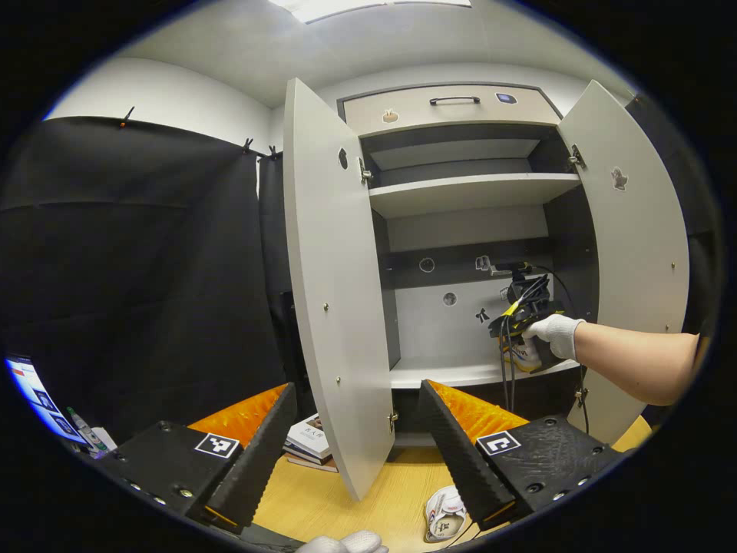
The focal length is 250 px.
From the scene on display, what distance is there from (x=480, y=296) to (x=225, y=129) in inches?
76.08

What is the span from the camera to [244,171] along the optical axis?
3.038ft

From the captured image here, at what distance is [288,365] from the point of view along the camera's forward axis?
1.015 m

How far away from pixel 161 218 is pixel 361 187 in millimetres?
719

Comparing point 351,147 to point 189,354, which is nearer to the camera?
point 351,147

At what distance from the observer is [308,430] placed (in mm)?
571

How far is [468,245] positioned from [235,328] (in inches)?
34.39

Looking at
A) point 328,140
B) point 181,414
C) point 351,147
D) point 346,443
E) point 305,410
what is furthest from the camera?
point 305,410

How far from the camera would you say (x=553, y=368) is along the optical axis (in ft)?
1.201

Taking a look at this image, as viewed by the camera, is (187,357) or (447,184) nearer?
(447,184)

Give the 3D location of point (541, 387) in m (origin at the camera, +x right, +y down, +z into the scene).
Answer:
(0.496, 0.355, 0.501)

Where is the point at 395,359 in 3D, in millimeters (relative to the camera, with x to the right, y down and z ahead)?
(74, 250, 619)

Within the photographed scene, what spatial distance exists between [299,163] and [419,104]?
1.410ft

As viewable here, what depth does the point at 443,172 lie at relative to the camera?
638mm

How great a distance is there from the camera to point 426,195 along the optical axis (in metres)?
0.484

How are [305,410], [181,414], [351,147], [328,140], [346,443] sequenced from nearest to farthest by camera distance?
[346,443] < [328,140] < [351,147] < [181,414] < [305,410]

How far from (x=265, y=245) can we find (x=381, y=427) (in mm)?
934

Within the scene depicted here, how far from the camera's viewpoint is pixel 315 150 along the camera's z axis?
0.883ft

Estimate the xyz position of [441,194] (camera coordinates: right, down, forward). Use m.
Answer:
(0.158, -0.199, 0.484)

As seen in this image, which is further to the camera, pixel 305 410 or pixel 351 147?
pixel 305 410

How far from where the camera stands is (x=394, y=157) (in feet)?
1.956

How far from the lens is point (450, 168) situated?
0.632 m

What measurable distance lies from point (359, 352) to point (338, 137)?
38.6 cm
